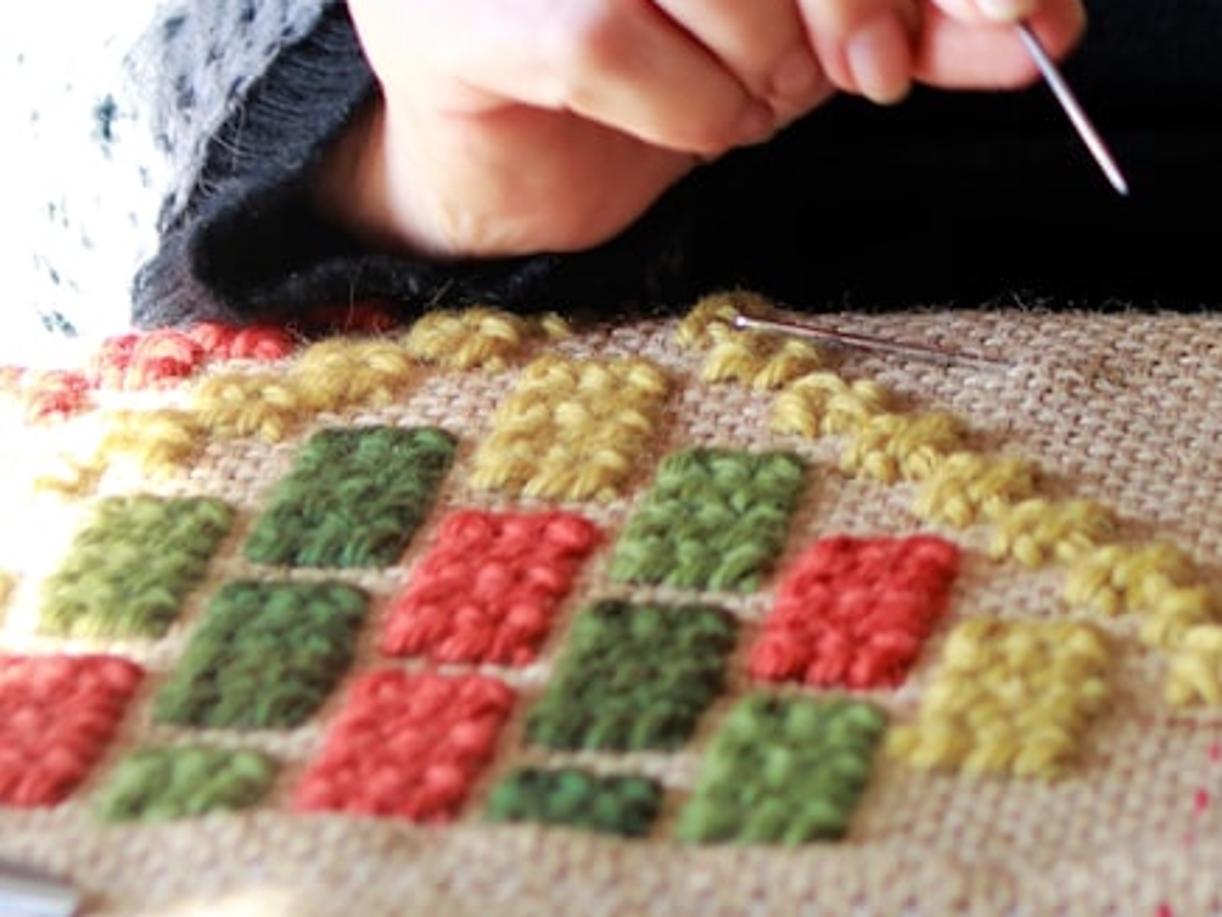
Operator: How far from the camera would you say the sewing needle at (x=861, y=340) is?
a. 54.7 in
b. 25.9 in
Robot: b. 25.9 in
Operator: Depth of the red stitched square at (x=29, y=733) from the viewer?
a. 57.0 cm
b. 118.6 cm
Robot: a. 57.0 cm
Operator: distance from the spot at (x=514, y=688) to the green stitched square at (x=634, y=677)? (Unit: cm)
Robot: 1.7 cm
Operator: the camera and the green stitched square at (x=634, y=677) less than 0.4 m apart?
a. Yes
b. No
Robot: b. No
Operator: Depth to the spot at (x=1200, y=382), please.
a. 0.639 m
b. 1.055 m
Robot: a. 0.639 m
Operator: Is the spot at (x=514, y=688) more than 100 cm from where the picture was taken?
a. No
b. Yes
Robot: a. No
